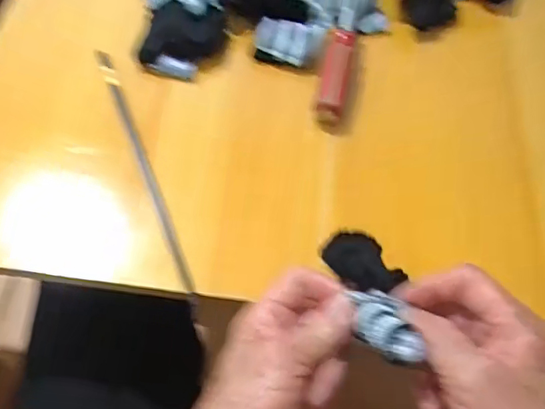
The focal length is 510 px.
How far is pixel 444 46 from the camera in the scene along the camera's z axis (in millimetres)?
472

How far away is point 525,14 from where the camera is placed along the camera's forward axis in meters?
0.494

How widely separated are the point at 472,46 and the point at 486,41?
17 mm

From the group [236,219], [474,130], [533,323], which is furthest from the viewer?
[474,130]

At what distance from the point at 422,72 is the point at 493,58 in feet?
0.230

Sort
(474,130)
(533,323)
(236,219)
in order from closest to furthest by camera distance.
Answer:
(533,323)
(236,219)
(474,130)

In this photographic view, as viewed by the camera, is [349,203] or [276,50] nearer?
[349,203]

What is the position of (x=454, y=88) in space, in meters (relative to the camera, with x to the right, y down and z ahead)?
(0.162, -0.103, 0.453)

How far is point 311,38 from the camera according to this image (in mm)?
429

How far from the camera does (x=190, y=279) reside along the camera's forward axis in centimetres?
33.7

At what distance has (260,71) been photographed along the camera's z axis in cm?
44.3

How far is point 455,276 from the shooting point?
0.283 metres

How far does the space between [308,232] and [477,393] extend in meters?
0.163

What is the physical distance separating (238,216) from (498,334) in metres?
0.187

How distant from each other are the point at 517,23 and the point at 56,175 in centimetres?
44.8

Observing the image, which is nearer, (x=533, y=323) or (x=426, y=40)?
(x=533, y=323)

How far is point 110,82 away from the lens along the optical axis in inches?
16.34

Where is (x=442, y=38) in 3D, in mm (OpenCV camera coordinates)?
(158, -155, 476)

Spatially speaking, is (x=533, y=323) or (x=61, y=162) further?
(x=61, y=162)

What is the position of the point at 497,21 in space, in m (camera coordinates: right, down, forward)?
(0.216, -0.176, 0.489)

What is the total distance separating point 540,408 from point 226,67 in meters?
0.341

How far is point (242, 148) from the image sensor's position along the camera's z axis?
0.388 metres

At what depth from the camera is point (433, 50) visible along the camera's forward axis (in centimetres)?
47.1
